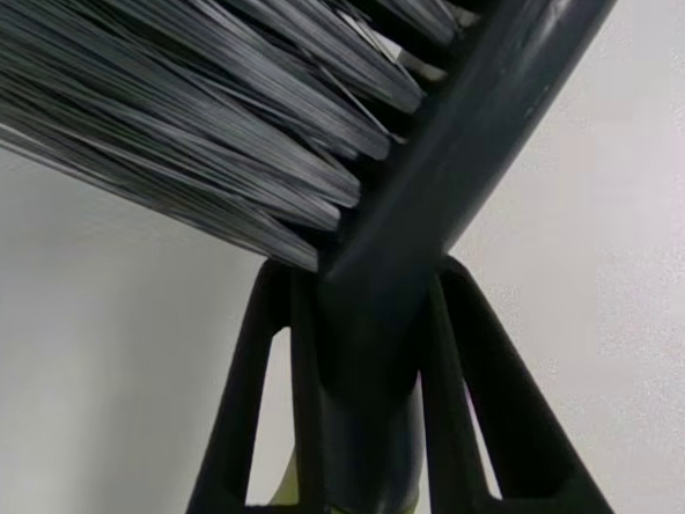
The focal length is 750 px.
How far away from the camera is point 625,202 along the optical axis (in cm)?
19.0

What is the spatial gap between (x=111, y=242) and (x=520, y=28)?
0.426 feet

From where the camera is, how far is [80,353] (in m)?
0.204

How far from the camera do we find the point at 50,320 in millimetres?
202

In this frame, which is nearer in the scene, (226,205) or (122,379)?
(226,205)

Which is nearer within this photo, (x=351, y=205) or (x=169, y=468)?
(x=351, y=205)

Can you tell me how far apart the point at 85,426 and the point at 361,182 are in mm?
138

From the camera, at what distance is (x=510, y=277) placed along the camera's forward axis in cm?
19.5

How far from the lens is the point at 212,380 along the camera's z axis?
0.674 feet

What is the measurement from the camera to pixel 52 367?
20.6cm

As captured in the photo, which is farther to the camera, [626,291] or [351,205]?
[626,291]

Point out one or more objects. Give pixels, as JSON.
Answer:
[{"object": "bristles", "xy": [161, 60]}]

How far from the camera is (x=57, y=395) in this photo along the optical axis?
0.683 ft

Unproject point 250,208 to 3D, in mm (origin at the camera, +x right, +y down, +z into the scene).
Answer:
(-14, -7, 112)

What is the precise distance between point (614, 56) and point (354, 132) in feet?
0.328

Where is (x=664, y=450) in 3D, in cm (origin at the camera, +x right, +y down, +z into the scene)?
(8.9, 5.4, 20.7)

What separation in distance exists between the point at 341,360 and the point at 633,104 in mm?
110

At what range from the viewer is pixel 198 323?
0.660 ft
